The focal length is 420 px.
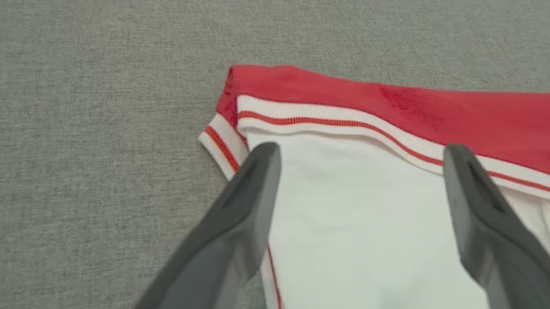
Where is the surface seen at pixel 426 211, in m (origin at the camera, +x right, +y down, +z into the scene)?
(0.068, 0.026, 0.179)

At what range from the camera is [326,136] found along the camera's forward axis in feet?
0.601

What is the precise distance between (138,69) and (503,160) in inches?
7.44

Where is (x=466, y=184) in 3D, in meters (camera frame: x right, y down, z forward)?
(0.041, 0.007, 0.084)

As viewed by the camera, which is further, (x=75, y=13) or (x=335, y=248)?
(x=75, y=13)

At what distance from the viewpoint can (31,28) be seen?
224 mm

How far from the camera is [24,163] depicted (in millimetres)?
181

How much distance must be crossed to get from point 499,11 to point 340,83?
19.6 cm

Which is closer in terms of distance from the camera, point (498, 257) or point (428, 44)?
point (498, 257)

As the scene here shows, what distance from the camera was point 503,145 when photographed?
0.676 ft

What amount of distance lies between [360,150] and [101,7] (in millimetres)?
164

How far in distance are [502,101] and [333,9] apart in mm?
124

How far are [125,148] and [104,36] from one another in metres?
0.072

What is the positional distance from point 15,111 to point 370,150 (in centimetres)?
15.5

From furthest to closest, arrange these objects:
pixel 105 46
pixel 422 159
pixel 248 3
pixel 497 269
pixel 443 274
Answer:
pixel 248 3 → pixel 105 46 → pixel 422 159 → pixel 443 274 → pixel 497 269

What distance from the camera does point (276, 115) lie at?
7.12 inches

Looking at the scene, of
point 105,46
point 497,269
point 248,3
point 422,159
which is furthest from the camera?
point 248,3

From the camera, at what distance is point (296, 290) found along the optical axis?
0.512ft

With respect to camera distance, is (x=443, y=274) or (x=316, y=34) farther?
(x=316, y=34)

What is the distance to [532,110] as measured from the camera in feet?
0.734

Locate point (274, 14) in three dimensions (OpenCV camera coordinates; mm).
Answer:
(0, -87, 257)

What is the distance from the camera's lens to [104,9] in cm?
23.9

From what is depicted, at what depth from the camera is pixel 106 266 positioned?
163mm
